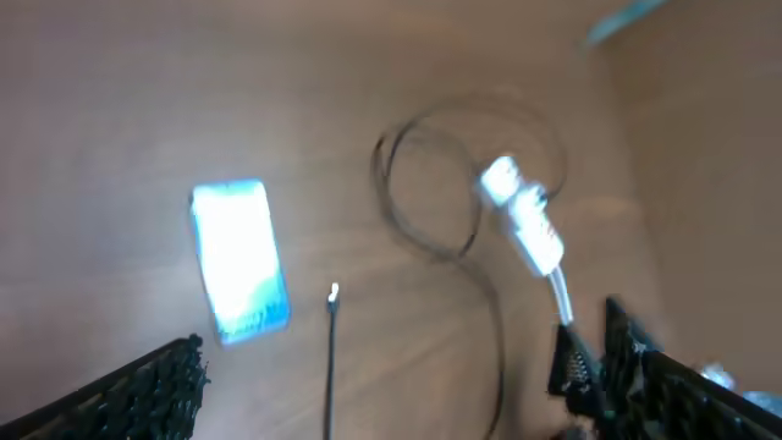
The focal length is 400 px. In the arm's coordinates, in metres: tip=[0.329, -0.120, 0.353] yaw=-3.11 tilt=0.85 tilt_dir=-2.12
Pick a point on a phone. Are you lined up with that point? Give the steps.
Phone: pixel (241, 259)
Spot straight below the gripper: (195, 321)
Gap right in the image ≈ 0.037 m
Gap up in the image ≈ 0.064 m
Image right, in the arm's axes = (cos(yaw), sin(yaw)) = (cos(-3.11), sin(-3.11)) = (-1.000, -0.032)
Image up, in the arm's axes = (-sin(yaw), cos(yaw)) = (0.032, -1.000)
Move = gap right × image right + gap up × image up = 0.037 × (-1.000, -0.032) + 0.064 × (0.032, -1.000) = (-0.035, -0.065) m
Target = tip + move = (0.329, -0.120) + (-0.035, -0.065) = (0.294, -0.185) m
Length of the move = √((-0.035)² + (-0.065)²) = 0.074 m
Lined up (within 0.02 m)? 0.074 ≥ 0.02, so no
